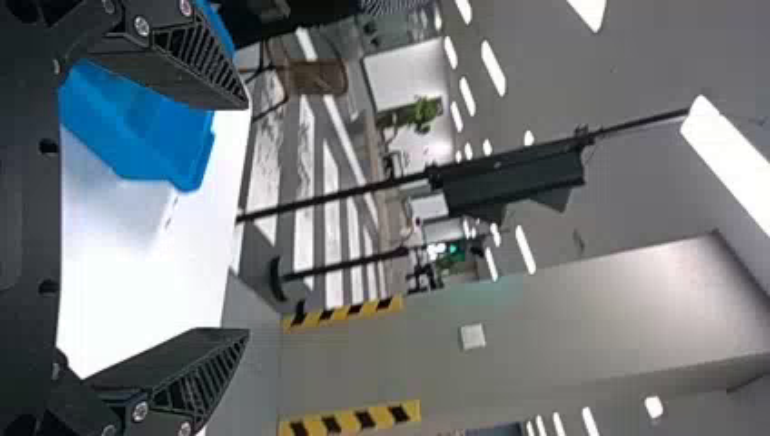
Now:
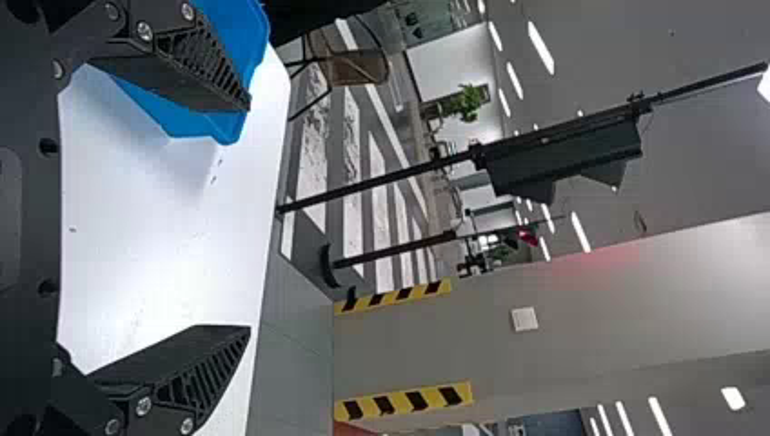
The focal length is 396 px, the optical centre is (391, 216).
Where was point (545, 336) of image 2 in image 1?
[492, 354]
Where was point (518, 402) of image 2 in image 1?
[464, 418]
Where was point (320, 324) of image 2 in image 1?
[267, 340]
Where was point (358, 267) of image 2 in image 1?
[308, 281]
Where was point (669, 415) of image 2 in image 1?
[599, 423]
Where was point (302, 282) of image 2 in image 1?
[250, 297]
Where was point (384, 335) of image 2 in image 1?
[333, 352]
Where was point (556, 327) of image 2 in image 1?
[502, 345]
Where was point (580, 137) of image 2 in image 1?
[529, 164]
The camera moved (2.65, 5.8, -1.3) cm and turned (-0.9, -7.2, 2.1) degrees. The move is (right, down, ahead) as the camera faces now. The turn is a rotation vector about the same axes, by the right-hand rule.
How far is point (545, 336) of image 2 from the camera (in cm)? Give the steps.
Same point in image 1: (492, 354)
Lens distortion: small
With the camera's turn undone = (492, 354) rotated by (0.9, 7.2, -2.1) degrees = (551, 348)
Parallax in y = 348 - 336 = 12 px
Pixels from centre = 348 - 216 = 132 px
Depth = (focal length * move down - pixels from centre * move ahead) / parallax = (396 * 5.8 - 132 * (-1.3)) / 12 = (2296.8 - (-171.6)) / 12 = 2468.4 / 12 = 205.7 cm
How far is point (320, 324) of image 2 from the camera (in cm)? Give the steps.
Same point in image 1: (267, 340)
Lens distortion: small
With the camera's turn undone = (267, 340) rotated by (0.9, 7.2, -2.1) degrees = (325, 333)
Parallax in y = 333 - 324 = 9 px, too small to triangulate
Depth by eye ≈ 239.3 cm
